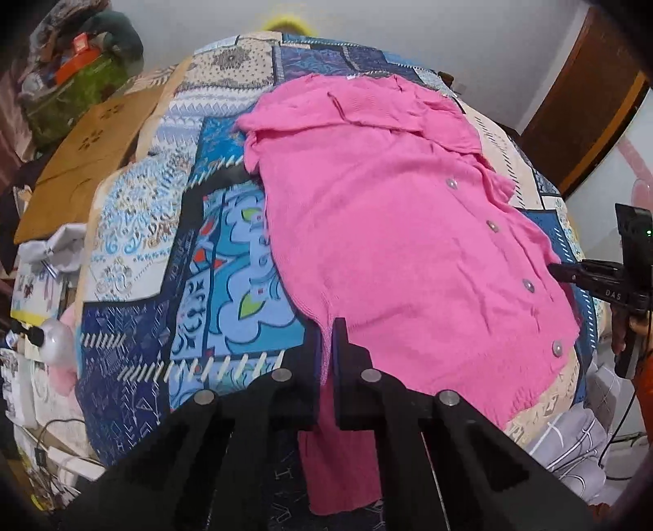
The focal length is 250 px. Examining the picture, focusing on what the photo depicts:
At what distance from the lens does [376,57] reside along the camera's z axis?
55.1 cm

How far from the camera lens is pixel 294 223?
0.16 meters

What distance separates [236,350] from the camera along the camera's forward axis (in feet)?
0.40

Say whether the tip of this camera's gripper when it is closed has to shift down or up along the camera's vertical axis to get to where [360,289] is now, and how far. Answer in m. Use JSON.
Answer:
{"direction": "up", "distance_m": 0.020}

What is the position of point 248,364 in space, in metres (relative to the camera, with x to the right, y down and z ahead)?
(-0.041, 0.052, 0.117)

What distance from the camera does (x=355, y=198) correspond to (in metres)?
0.18

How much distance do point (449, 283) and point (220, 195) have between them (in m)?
0.20

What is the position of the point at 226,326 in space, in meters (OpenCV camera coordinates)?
(-0.057, 0.035, 0.130)

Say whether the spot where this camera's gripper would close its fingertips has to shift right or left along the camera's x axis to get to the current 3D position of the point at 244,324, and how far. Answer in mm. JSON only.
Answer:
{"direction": "left", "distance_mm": 45}

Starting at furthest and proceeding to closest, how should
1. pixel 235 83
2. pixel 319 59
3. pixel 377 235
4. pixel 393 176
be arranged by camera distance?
1. pixel 319 59
2. pixel 235 83
3. pixel 393 176
4. pixel 377 235

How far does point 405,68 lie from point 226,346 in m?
0.81

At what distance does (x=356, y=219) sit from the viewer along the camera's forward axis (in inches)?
6.69

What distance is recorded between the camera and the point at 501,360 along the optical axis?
0.13m

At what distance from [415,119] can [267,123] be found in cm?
18.6

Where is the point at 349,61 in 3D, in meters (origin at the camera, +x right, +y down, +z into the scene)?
(0.061, -0.557, 0.523)

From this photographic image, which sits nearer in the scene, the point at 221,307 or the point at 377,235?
the point at 221,307

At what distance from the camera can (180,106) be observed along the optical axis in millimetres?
358

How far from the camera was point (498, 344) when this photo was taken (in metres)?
0.14

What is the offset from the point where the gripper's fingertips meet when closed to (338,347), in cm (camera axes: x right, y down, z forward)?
(0.4, -0.2, -3.6)

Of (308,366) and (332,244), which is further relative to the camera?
(332,244)

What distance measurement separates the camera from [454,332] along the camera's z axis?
0.14 metres

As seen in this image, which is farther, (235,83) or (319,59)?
(319,59)

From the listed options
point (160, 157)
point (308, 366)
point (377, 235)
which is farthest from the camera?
point (160, 157)

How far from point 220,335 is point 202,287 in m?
0.04

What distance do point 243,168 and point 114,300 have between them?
0.18 m

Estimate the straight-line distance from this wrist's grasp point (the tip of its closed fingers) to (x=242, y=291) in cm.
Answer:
5.4

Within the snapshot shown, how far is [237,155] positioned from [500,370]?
297 mm
